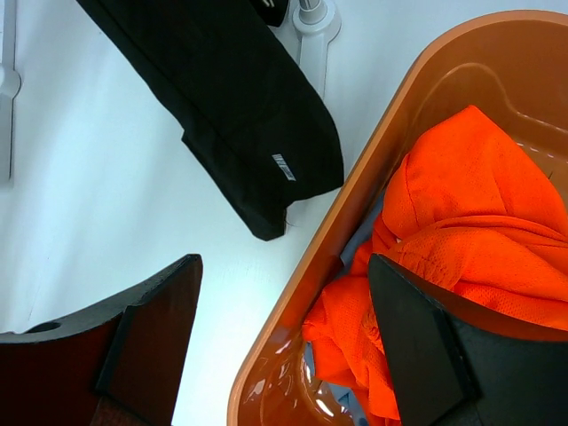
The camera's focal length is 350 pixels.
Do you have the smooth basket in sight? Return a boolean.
true
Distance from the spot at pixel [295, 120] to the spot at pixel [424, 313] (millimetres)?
About 224 mm apart.
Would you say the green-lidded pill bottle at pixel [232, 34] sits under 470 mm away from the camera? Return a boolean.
The camera can't see the green-lidded pill bottle from here.
